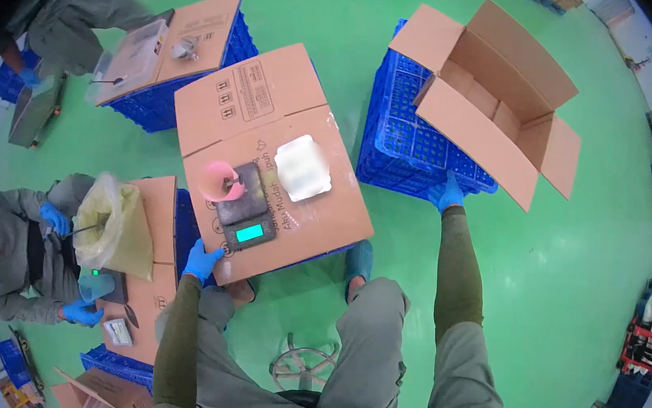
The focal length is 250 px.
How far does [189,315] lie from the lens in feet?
1.267

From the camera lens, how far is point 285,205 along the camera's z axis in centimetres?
59.6

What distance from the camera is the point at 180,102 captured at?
1.954 feet

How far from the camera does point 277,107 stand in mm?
615

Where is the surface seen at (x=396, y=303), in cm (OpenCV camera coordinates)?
(13.9, 19.1, 44.1)

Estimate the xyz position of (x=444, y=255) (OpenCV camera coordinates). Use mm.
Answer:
(229, 95, 432)

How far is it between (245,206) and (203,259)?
0.161 metres

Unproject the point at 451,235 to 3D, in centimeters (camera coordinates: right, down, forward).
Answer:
(25.1, 5.8, 44.8)

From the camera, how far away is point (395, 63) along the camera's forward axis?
665 millimetres

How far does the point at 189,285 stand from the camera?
42.4cm

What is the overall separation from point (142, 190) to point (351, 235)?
60.6cm

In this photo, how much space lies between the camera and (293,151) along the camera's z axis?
0.596 m

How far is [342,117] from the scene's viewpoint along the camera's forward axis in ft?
3.816

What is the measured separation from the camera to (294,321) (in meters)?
0.935

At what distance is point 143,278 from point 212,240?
269 millimetres

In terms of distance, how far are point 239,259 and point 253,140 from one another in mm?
303

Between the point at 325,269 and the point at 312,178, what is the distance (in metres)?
0.476
